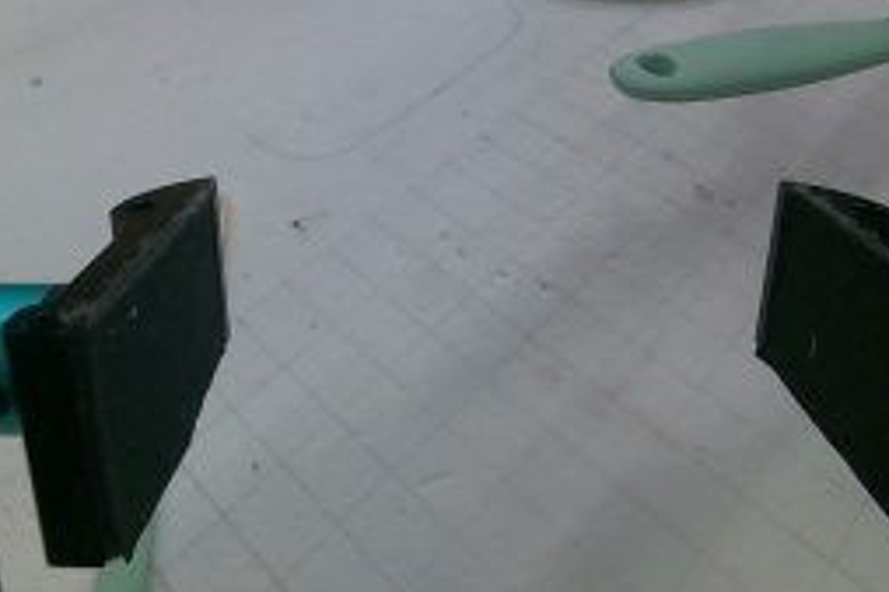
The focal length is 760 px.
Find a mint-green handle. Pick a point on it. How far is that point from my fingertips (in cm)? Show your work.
Where the fingertips would meet: at (485, 236), depth ≈ 11.4 cm
Mint-green handle: at (789, 57), depth ≈ 15.2 cm
Forward = object depth - fingertip depth = 15.2 - 11.4 = 3.8 cm
Right of the fingertips ≈ 6.4 cm
Down from the fingertips ≈ -3.3 cm
Straight-line distance = √(forward² + right² + down²) = √(3.8² + 6.4² + (-3.3)²) = 8.1 cm
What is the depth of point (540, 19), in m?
0.35
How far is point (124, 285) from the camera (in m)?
0.07
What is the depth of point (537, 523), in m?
0.20
